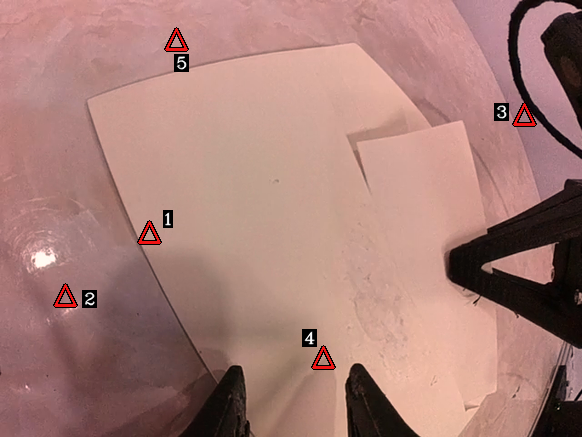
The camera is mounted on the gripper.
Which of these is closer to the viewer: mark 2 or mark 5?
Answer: mark 2
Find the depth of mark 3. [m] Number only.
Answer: 0.400
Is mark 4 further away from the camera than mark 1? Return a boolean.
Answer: True
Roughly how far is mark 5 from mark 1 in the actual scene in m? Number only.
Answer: 0.080
